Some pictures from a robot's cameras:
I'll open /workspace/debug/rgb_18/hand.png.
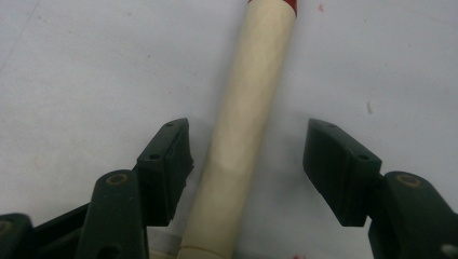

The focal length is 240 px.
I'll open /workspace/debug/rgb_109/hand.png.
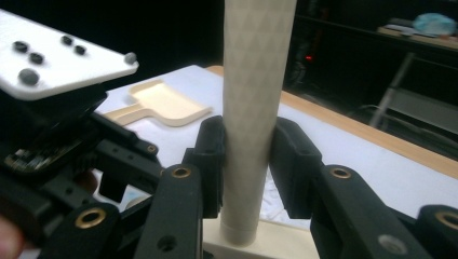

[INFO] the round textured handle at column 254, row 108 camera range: 85 mm
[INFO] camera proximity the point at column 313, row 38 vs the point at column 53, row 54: the point at column 53, row 54
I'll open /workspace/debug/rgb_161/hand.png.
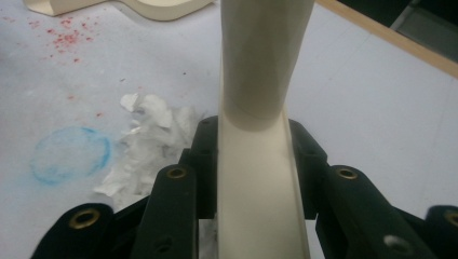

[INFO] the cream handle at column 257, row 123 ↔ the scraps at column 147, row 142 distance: 111 mm
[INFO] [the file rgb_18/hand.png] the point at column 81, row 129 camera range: 106 mm
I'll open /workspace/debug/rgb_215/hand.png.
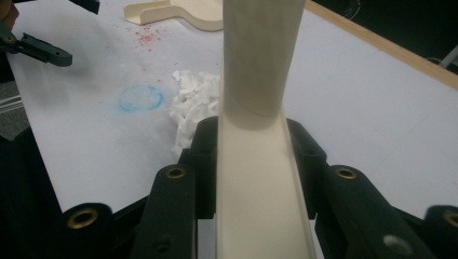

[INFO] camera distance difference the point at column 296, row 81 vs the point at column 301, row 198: 243 mm
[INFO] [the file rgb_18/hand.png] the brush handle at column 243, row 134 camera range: 99 mm
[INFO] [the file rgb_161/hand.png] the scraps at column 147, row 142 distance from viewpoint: 176 mm
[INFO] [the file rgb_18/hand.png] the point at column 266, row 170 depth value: 111 mm
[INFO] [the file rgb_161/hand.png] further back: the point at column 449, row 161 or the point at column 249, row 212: the point at column 449, row 161
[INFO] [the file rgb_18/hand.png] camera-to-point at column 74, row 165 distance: 104 mm
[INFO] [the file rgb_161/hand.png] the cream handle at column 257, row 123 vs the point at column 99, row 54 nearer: the cream handle at column 257, row 123
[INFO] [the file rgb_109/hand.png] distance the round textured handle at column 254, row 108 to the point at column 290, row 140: 17 mm
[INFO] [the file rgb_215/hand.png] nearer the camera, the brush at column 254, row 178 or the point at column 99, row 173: the brush at column 254, row 178
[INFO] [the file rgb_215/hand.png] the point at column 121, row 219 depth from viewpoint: 64 mm
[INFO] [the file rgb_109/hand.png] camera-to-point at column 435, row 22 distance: 1047 mm
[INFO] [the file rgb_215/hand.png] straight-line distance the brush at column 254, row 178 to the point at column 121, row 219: 42 mm
